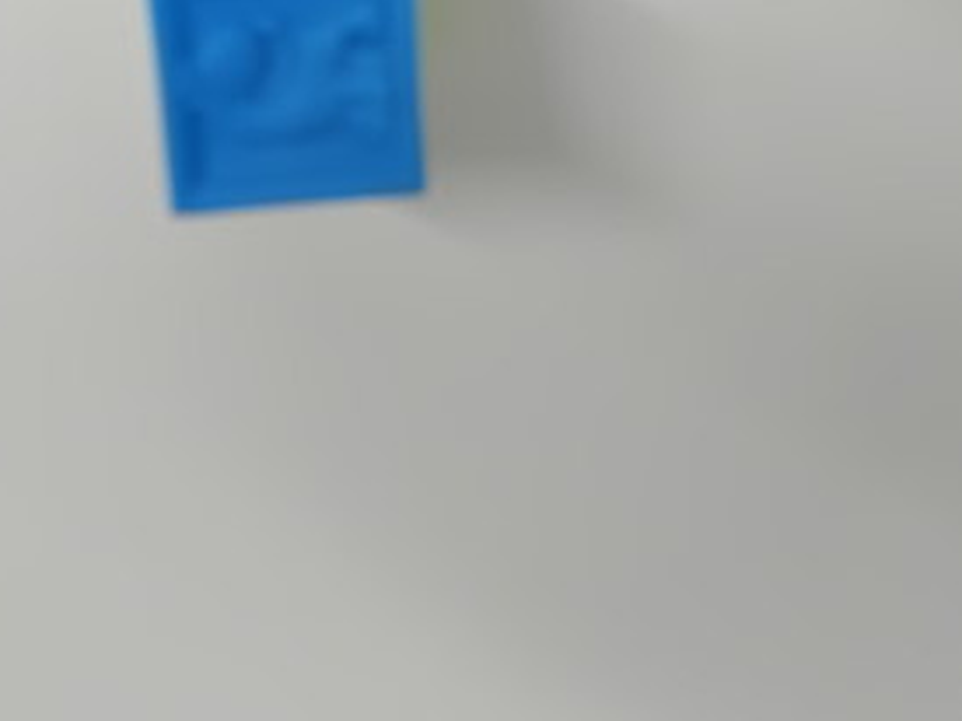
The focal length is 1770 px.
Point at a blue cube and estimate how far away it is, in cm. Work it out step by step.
Position in the image: (281, 15)
Endpoints: (160, 71), (415, 50)
Size in the image = √((415 − 160)² + (71 − 50)²) = 256 px
Real size ≈ 5.2 cm
Distance from the camera = focal length × real size ÷ size in the image = 1770 × 5.2 ÷ 256 = 36.0 cm
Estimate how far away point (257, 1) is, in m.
0.360
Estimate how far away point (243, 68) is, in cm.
36.3
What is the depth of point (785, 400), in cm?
48.6
